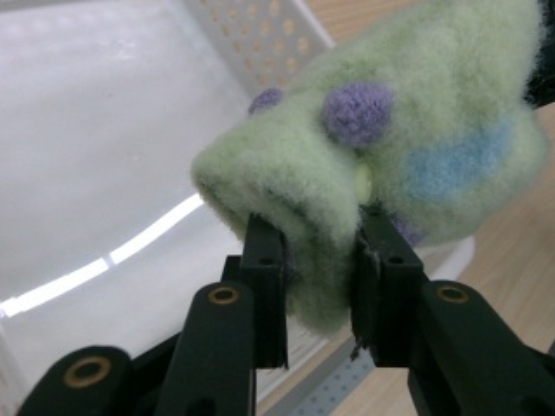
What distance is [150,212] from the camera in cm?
21.8

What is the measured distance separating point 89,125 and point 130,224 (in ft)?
0.220

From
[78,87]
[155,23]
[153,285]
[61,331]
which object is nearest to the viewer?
[61,331]

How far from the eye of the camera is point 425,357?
6.8 cm

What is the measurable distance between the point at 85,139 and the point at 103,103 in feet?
0.093

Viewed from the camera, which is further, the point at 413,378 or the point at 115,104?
the point at 115,104

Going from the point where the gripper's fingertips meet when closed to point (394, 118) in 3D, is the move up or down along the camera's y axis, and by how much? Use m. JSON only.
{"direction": "up", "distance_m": 0.028}

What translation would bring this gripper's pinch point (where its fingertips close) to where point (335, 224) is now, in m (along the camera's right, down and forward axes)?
(0.002, -0.004, -0.027)

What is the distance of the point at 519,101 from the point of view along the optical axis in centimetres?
9.0

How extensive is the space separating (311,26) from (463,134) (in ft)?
0.494

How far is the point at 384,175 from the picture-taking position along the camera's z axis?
93mm

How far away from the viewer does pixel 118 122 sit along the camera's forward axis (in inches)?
9.15

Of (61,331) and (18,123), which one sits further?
(18,123)

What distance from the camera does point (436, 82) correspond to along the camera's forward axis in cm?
8.6

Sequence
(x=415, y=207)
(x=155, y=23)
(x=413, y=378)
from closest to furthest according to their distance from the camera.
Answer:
1. (x=413, y=378)
2. (x=415, y=207)
3. (x=155, y=23)

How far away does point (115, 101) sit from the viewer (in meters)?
0.237

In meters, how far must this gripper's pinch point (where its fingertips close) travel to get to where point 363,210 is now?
0.022

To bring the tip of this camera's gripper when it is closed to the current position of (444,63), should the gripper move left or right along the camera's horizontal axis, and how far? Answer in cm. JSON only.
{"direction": "right", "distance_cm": 2.7}

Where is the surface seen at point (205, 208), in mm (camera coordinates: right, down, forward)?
(-44, 1, 231)

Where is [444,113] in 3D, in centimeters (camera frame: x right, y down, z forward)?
(3.9, -2.2, 8.7)

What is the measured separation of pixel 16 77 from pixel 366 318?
0.795 feet

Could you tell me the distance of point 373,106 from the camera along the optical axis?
0.279 ft

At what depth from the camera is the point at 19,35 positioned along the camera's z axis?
0.758ft

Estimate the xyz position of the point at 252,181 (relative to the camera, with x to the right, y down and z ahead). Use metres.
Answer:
(-0.006, -0.006, 0.086)

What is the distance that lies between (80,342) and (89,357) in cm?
14.1

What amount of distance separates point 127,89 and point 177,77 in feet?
0.117
